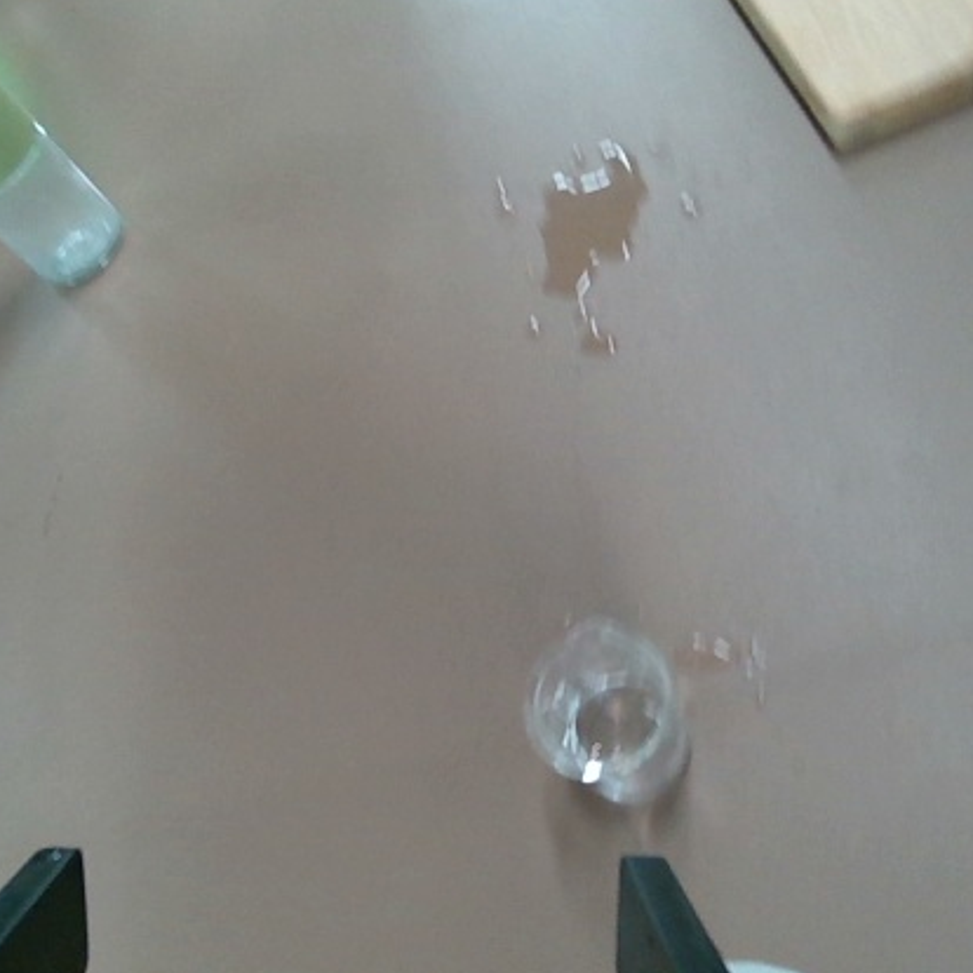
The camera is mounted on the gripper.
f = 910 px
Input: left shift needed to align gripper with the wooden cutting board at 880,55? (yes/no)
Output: no
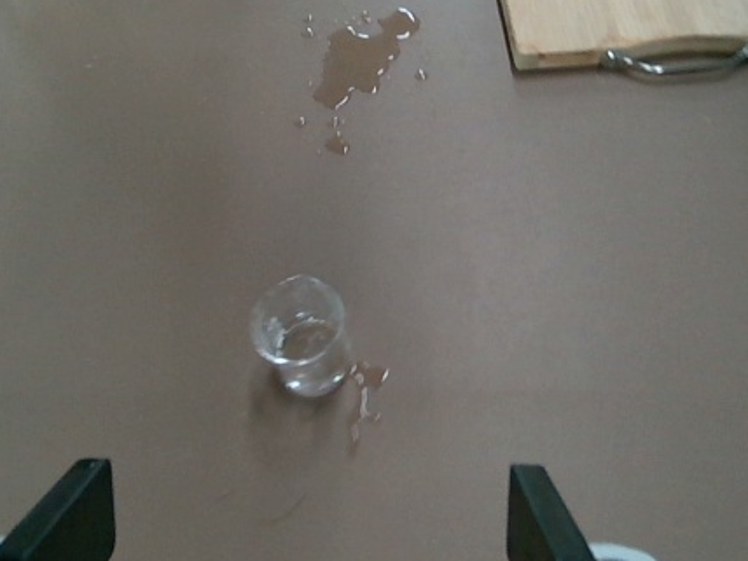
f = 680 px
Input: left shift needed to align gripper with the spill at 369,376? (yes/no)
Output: no
